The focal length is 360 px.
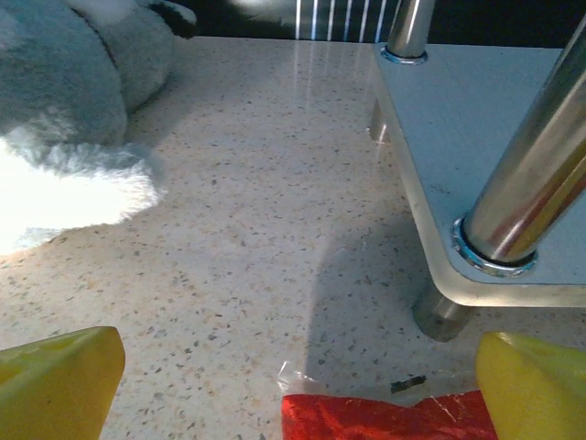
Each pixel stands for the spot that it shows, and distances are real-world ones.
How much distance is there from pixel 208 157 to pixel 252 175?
0.038 m

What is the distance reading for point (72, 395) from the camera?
0.075 meters

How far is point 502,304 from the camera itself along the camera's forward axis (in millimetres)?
131

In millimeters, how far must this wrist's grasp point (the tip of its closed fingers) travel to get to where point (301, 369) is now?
77

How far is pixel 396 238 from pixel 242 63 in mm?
251

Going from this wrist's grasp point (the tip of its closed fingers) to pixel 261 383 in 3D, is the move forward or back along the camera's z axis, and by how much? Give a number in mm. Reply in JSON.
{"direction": "forward", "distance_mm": 65}

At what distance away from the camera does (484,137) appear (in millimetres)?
177

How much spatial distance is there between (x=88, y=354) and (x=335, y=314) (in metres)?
0.123

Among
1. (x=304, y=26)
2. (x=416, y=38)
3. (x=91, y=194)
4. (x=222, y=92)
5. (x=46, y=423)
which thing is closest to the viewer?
(x=46, y=423)

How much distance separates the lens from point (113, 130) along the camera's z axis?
0.206m

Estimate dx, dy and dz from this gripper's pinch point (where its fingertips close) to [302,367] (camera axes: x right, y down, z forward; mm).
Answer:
(3, 33, 70)

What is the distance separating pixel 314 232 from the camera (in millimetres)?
216

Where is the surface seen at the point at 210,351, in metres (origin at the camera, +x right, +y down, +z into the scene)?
(-0.039, 0.062, 0.166)

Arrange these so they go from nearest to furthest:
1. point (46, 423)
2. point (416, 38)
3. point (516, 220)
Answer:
point (46, 423)
point (516, 220)
point (416, 38)

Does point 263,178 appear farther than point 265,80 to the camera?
No

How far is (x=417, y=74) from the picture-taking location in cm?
22.1

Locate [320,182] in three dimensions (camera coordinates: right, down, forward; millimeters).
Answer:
(19, -25, 246)

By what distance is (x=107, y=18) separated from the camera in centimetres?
23.2

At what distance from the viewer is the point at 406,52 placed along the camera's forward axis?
0.230 metres

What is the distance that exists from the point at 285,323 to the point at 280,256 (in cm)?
4.1

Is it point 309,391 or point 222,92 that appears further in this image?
point 222,92

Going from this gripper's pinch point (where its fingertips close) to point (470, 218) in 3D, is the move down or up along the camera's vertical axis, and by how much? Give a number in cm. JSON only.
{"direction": "up", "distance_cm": 3.5}

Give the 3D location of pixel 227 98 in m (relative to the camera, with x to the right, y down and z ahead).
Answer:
(-0.058, -0.107, 0.315)

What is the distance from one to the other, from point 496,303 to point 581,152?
6.0 centimetres

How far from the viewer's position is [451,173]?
15.8 centimetres

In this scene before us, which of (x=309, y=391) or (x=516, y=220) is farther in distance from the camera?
(x=309, y=391)
